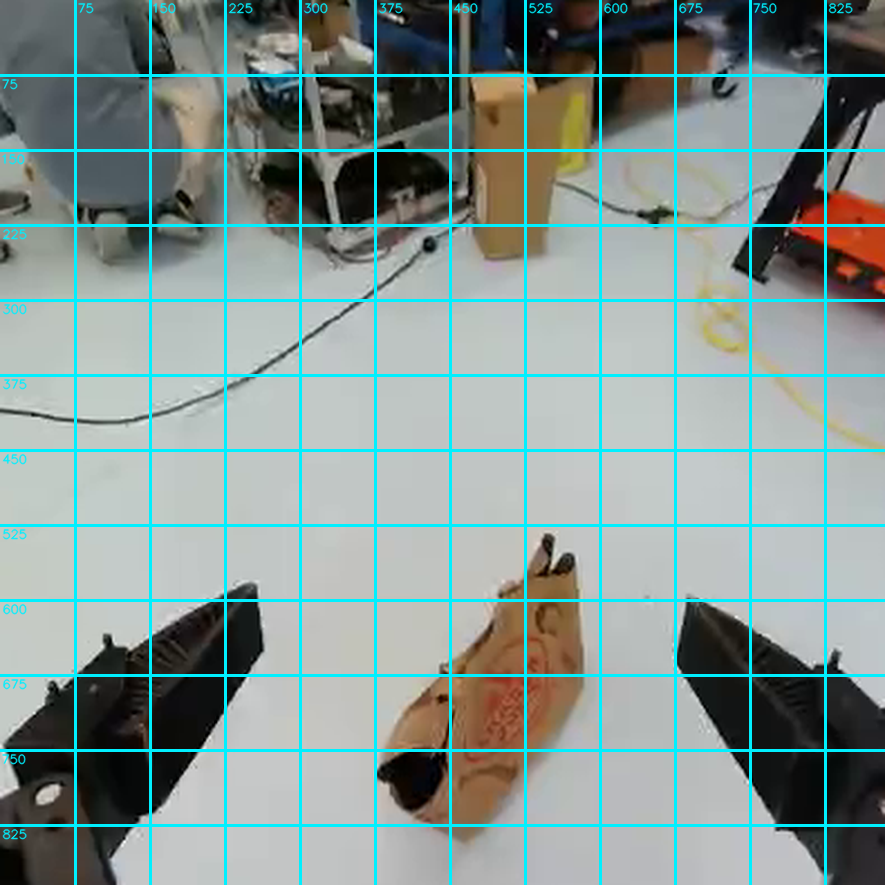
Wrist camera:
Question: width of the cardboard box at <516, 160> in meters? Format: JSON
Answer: {"value_m": 0.23}

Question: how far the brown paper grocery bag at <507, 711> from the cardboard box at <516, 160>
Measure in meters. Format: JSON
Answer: {"value_m": 1.44}

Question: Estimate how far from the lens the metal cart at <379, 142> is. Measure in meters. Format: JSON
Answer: {"value_m": 1.48}

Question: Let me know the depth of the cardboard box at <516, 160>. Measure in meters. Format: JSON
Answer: {"value_m": 1.49}

